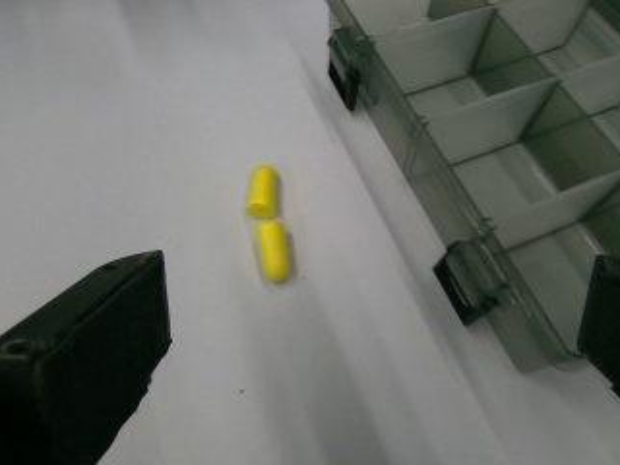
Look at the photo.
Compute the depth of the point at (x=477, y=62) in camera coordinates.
212 millimetres

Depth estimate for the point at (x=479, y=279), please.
143 millimetres

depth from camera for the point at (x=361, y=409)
158 millimetres

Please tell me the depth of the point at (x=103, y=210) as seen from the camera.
200 millimetres

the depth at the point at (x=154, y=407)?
162 millimetres

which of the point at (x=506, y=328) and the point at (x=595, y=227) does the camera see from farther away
the point at (x=595, y=227)

